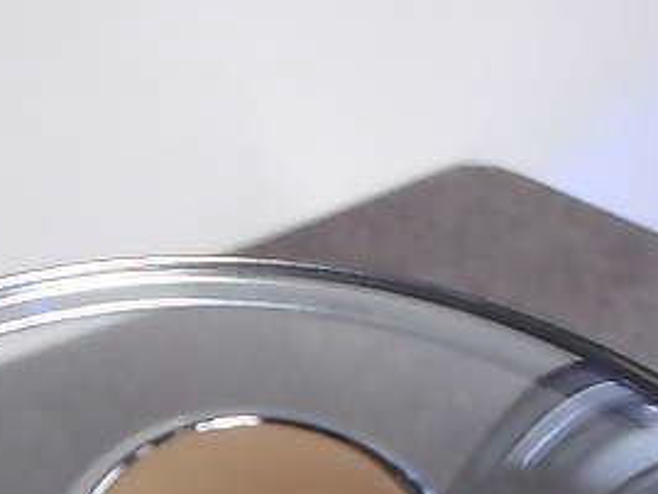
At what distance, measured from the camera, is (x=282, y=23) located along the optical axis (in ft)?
3.196

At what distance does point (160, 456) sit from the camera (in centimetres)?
11.1

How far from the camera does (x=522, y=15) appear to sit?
120.4 cm

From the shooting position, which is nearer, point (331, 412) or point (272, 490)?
point (272, 490)

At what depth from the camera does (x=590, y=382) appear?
0.192 meters

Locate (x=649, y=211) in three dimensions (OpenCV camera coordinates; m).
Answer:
(0.451, -0.047, 1.619)

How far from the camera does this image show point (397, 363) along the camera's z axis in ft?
0.649

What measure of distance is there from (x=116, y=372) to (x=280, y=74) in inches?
32.29

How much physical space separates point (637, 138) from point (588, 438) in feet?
4.486

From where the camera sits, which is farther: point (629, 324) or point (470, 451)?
point (629, 324)

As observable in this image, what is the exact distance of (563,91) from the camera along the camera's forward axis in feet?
4.346

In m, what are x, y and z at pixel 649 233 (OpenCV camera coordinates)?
(0.309, -0.011, 1.108)

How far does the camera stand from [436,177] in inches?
47.06

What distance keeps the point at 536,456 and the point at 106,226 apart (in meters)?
0.775

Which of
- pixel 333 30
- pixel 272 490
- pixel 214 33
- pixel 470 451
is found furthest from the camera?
pixel 333 30

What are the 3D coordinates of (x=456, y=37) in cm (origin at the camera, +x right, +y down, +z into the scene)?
(12.5, -20.7, 114.4)

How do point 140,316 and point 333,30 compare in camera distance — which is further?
point 333,30

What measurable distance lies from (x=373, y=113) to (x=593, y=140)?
0.424 metres

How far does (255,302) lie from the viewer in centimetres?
20.3

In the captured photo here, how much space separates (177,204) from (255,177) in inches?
3.52

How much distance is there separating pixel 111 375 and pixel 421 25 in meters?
0.943

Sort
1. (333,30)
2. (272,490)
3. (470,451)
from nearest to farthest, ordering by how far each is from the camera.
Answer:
(272,490) < (470,451) < (333,30)

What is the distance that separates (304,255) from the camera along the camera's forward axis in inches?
40.78
